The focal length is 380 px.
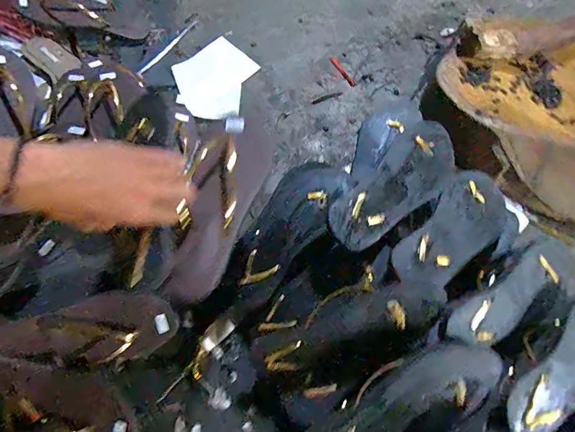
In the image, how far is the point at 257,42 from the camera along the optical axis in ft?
2.76

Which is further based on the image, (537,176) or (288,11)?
(288,11)

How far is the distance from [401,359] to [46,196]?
411mm

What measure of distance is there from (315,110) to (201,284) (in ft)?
1.37

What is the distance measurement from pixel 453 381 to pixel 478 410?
0.04m

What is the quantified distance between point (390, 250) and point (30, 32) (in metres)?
0.79

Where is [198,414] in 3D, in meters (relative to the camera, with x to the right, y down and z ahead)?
(-0.119, 0.265, 0.504)

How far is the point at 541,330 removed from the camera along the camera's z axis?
459 mm

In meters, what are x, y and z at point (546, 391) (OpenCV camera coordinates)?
(0.292, 0.198, 0.423)

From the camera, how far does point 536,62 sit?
0.74 meters

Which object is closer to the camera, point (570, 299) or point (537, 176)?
point (570, 299)

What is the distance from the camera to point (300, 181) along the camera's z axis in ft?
1.90

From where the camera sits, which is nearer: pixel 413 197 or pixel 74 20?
pixel 413 197

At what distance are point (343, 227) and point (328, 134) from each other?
292mm

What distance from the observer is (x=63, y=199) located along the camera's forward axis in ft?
1.09

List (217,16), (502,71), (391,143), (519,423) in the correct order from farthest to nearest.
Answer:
(217,16)
(502,71)
(391,143)
(519,423)

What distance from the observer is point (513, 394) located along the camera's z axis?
1.349ft

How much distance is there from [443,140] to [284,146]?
27.5 cm

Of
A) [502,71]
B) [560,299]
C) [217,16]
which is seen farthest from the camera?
[217,16]

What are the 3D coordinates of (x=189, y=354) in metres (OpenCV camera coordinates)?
(-0.136, 0.192, 0.524)

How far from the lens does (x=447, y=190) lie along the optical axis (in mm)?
530

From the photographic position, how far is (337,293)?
51.7cm

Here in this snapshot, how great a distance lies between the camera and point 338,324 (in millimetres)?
509
